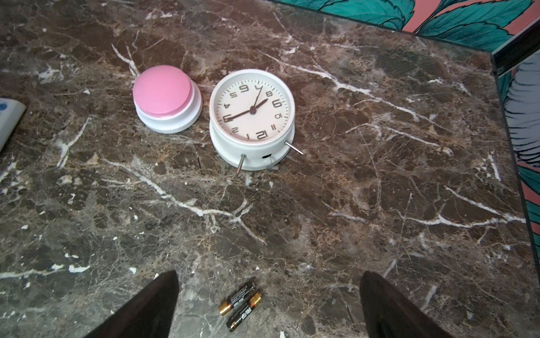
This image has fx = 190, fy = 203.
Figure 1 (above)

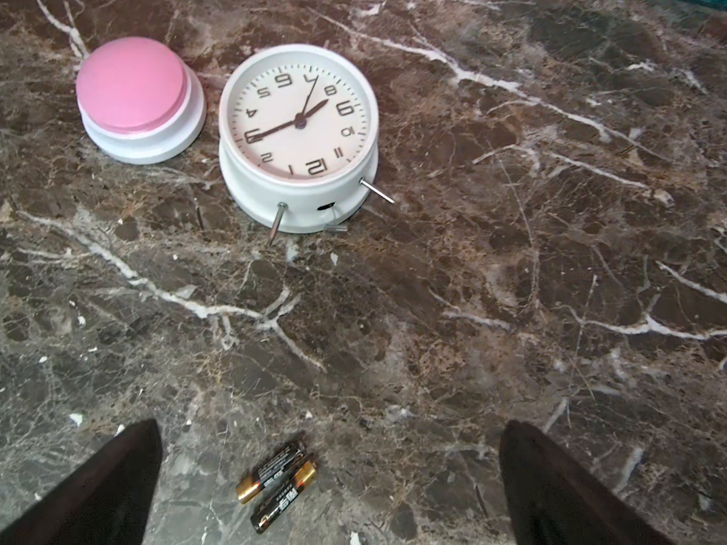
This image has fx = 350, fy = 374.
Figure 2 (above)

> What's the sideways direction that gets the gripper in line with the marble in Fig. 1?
Left.
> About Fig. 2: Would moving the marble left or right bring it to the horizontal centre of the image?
Right.
